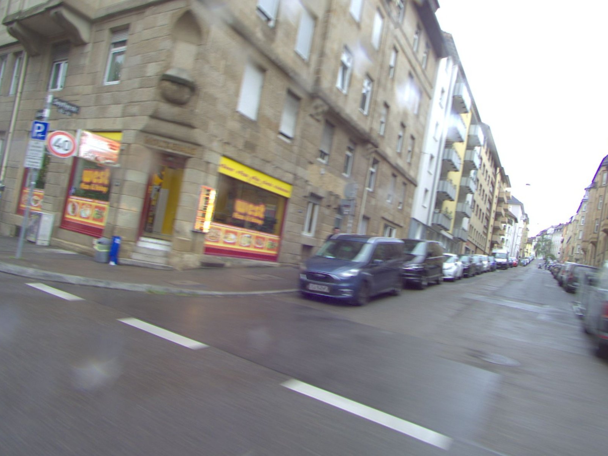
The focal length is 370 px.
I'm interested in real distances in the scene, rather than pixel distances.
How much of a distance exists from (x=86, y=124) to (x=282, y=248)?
7.67m

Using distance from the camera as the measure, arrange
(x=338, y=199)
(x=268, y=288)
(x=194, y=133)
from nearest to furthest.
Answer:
(x=268, y=288)
(x=194, y=133)
(x=338, y=199)

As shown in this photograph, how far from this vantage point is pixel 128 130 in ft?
35.8

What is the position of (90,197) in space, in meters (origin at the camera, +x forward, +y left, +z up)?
(12.78, 7.04, 0.96)

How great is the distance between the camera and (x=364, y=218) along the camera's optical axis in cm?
2140

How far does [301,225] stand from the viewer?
15681mm

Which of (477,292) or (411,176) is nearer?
(477,292)

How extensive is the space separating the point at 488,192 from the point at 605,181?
15829 millimetres

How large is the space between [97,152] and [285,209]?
22.2 feet

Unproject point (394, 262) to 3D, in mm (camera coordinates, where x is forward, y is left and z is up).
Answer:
(11702, -2876, -1063)

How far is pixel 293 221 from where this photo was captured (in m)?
15.1

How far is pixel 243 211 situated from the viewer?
1304cm

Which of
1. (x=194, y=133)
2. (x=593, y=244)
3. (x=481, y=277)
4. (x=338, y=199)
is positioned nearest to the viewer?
(x=194, y=133)

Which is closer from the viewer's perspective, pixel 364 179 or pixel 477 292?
pixel 477 292

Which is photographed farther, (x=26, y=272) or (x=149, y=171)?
(x=149, y=171)

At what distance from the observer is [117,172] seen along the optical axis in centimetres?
1088

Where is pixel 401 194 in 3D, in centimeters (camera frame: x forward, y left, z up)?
(2586, -683, 223)

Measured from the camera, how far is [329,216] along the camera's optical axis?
17479mm

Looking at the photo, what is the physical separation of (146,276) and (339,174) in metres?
11.0

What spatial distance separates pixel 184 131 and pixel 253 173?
295 centimetres

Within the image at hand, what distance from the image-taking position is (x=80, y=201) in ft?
40.3

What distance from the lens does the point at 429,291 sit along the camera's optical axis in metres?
14.1

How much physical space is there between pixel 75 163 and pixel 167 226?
432 cm
